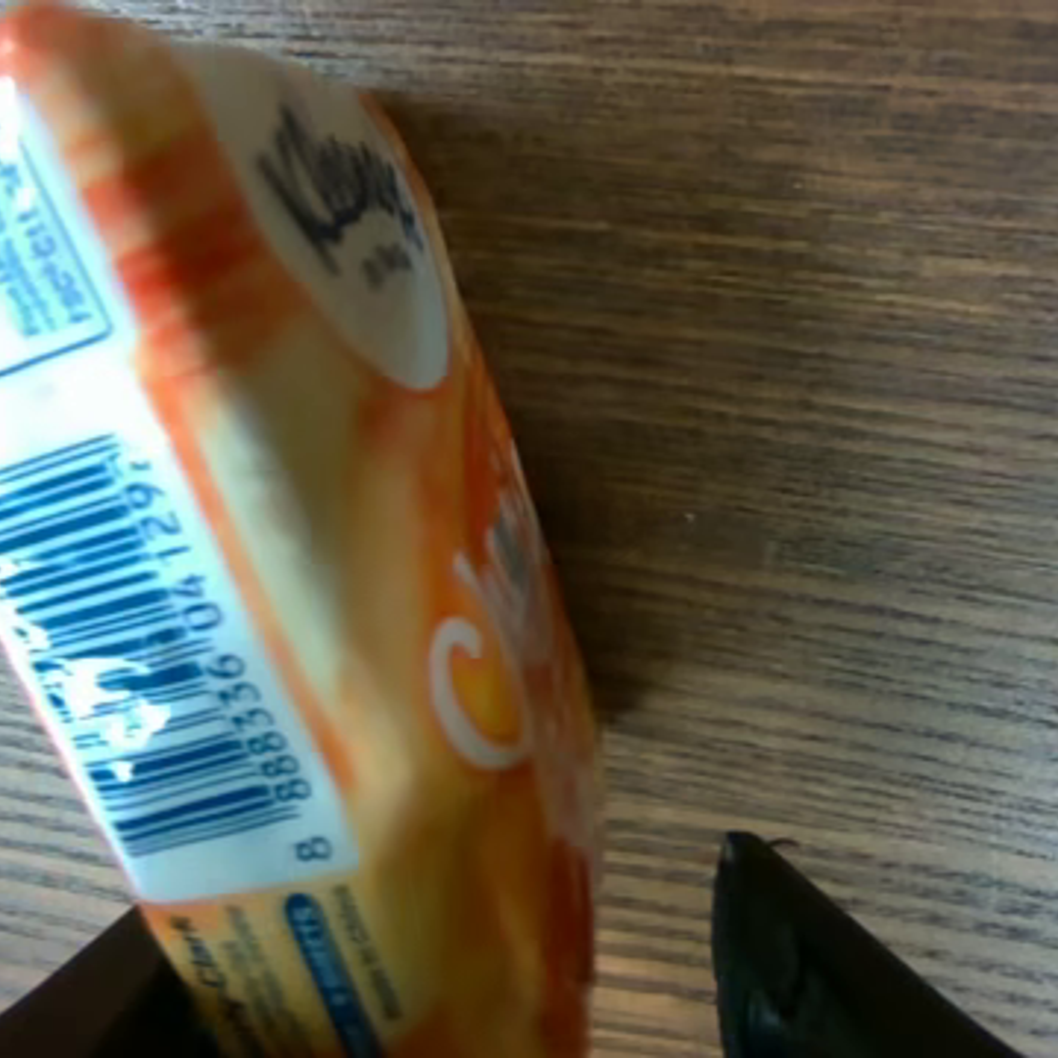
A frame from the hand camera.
**Question:** Using the camera axes x right, y down, z forward, what are the x, y, z coordinates of the barcode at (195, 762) in inches?
**Answer:** (-0.7, 0.6, 2.2)

